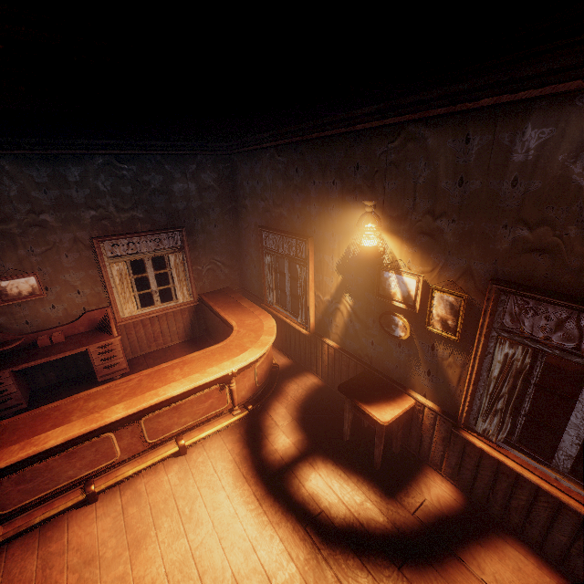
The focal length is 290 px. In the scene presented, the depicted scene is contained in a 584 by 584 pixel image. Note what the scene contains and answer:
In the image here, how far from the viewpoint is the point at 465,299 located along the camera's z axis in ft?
8.83

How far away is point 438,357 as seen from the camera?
3121 millimetres

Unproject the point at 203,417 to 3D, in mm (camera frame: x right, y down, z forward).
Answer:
(-1196, 1686, 3924)

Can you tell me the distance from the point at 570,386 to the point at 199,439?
19.0 feet

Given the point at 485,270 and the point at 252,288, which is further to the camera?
the point at 252,288

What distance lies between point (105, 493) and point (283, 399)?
2483mm

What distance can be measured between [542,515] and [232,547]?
287cm

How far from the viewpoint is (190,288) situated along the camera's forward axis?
621cm

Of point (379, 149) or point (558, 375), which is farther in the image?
point (558, 375)

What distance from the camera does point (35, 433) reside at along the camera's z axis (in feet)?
9.82

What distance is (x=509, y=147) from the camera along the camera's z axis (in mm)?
2189

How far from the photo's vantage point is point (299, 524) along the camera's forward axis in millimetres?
3008

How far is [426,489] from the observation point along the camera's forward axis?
3.29m

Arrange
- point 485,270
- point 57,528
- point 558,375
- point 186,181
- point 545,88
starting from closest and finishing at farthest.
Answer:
point 545,88 → point 485,270 → point 57,528 → point 186,181 → point 558,375

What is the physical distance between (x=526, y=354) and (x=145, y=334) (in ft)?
19.9

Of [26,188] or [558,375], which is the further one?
[558,375]

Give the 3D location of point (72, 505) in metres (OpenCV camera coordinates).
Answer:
(-2.41, 2.35, 3.21)

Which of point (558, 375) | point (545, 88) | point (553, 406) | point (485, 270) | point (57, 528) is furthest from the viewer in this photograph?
point (558, 375)

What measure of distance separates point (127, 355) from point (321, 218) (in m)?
4.73

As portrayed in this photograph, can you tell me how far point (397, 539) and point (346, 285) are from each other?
2789 millimetres

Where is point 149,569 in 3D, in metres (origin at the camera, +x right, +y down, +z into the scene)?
(-1.32, 2.56, 2.70)

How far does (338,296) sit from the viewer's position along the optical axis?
421 centimetres

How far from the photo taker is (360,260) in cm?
370
